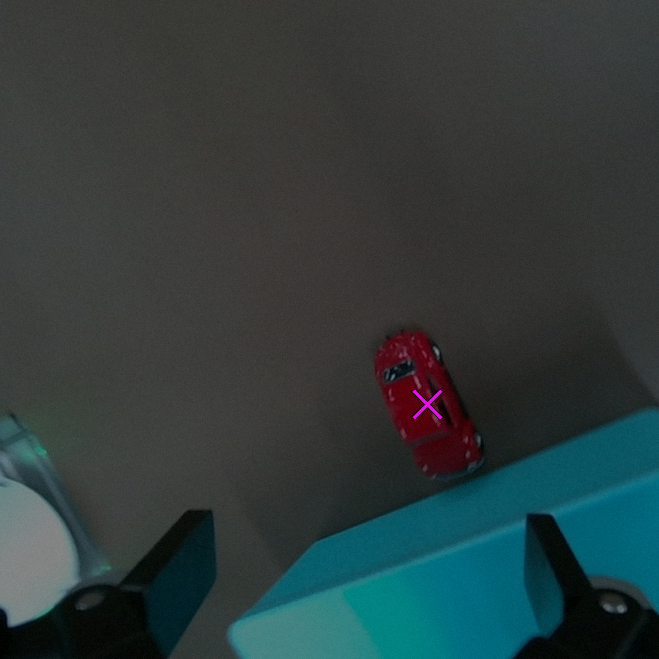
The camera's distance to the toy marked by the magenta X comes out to 32.2 cm.
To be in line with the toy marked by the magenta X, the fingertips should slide 2.3 cm to the right.
